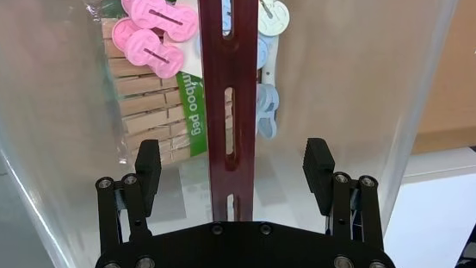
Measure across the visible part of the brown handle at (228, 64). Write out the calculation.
Physical size ≈ 1.8 cm
Edges: (203, 64), (256, 64)
Apparent size = 256 − 203 = 53 px
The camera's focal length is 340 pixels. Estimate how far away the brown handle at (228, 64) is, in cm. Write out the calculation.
Depth = focal length × physical size ÷ apparent size = 340 × 1.8 ÷ 53 = 11.5 cm
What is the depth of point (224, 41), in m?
0.109
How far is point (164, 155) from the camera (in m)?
0.294
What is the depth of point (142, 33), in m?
0.215
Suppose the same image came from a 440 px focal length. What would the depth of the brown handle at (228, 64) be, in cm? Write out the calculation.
Depth = focal length × physical size ÷ apparent size = 440 × 1.8 ÷ 53 = 14.9 cm
